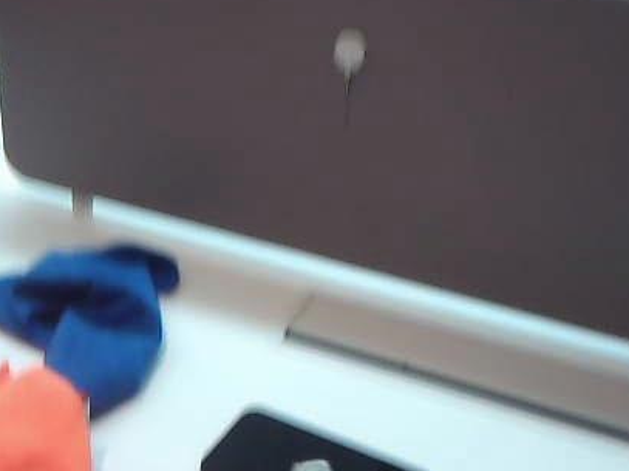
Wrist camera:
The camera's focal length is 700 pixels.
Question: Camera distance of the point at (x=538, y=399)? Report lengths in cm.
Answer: 64.2

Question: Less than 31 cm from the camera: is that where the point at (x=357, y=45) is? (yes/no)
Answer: no

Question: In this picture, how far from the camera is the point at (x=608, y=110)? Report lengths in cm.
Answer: 61.9

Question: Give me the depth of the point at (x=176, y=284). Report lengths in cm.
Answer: 74.9

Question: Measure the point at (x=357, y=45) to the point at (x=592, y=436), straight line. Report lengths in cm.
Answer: 41.5

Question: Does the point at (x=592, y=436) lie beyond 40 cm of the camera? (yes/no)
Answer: yes

